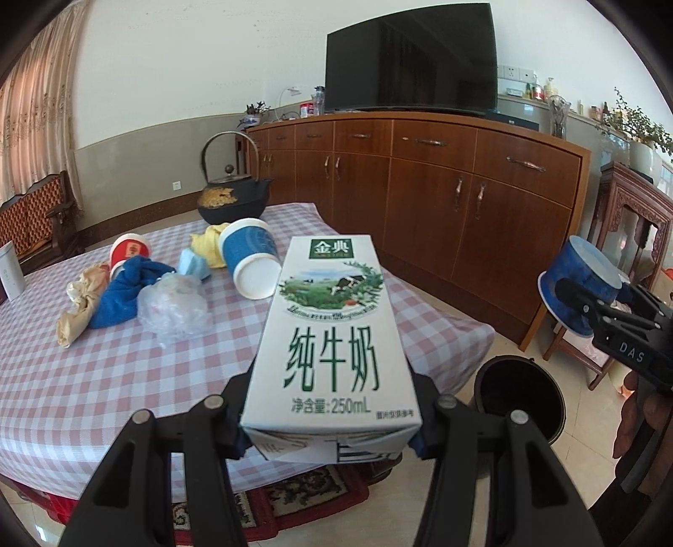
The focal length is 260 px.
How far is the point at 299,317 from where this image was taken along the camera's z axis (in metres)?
0.102

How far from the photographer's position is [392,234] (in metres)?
1.133

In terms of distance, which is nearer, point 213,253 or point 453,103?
point 213,253

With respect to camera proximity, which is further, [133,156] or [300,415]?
[133,156]

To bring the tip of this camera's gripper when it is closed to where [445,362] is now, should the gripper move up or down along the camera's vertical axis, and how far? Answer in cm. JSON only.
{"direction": "down", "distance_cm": 3.3}

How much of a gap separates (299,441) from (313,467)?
19.5cm

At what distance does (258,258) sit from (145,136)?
8.465 feet

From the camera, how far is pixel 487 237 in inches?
30.88

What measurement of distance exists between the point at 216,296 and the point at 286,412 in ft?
0.781

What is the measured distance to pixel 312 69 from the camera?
1.582 metres

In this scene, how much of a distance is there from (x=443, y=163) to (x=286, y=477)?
1.003m

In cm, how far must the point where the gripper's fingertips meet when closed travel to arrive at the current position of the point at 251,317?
13.9

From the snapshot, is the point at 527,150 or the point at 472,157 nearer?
the point at 527,150

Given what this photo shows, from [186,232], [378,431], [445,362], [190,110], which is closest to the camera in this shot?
[378,431]

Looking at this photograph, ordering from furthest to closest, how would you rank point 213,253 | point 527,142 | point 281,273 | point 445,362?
point 527,142 → point 213,253 → point 445,362 → point 281,273

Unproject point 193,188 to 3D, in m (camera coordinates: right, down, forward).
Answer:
(-1.387, -1.007, 2.232)

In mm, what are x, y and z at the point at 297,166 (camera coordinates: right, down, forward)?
(-200, -769, 1509)

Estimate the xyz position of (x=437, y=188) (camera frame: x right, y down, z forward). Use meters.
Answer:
(0.416, -0.378, 0.874)

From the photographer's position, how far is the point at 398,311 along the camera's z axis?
0.830 feet

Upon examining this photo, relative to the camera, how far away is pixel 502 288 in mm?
790

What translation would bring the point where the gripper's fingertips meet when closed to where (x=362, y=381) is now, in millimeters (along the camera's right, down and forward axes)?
(11, -5, -53)

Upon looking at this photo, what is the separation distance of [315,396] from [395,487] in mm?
573

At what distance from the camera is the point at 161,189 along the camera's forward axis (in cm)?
201.3

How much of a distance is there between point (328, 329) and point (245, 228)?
225mm

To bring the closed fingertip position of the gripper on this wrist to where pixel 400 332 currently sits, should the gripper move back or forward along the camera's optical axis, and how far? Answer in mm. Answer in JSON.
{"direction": "forward", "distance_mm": 95}

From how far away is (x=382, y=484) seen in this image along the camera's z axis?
1.457 ft

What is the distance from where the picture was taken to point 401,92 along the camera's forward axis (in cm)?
102.5
